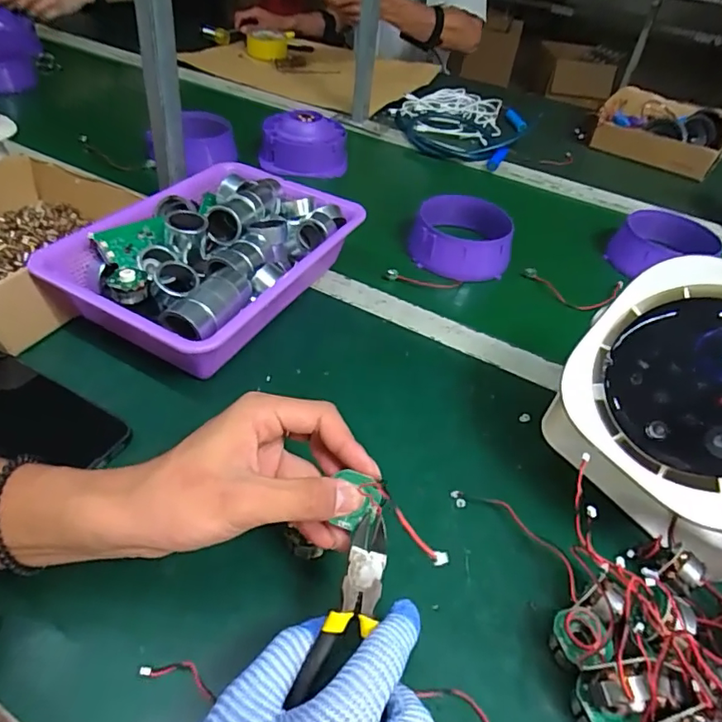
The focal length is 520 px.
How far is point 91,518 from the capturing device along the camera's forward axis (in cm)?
27.3

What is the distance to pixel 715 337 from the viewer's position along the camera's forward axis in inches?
12.35

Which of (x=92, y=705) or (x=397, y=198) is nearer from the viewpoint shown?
(x=92, y=705)

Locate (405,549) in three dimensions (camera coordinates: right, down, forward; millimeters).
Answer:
(30, 125, 367)

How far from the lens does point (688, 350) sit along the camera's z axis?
0.321 m

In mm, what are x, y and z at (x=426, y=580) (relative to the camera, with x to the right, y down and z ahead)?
(43, 141, 357)

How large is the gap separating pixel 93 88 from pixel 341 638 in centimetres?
128.0

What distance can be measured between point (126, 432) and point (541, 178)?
0.695 meters

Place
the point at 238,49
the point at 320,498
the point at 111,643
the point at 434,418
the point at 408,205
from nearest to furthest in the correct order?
the point at 320,498 → the point at 111,643 → the point at 434,418 → the point at 408,205 → the point at 238,49

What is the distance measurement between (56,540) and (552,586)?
0.301 m

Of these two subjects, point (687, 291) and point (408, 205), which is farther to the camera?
point (408, 205)

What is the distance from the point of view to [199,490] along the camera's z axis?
276mm

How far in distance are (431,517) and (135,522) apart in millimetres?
206

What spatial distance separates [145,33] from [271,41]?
618 mm

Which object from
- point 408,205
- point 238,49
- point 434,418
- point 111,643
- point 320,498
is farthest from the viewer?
point 238,49

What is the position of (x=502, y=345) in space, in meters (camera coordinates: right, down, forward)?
(0.142, -0.018, 0.524)

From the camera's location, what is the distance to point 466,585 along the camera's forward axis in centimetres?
35.8

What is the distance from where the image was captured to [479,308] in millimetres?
608

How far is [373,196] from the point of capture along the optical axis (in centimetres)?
92.4

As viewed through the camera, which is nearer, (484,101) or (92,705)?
(92,705)

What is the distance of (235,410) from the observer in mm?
306

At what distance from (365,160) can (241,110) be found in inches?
9.79

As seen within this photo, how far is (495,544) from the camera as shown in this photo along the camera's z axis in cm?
38.0
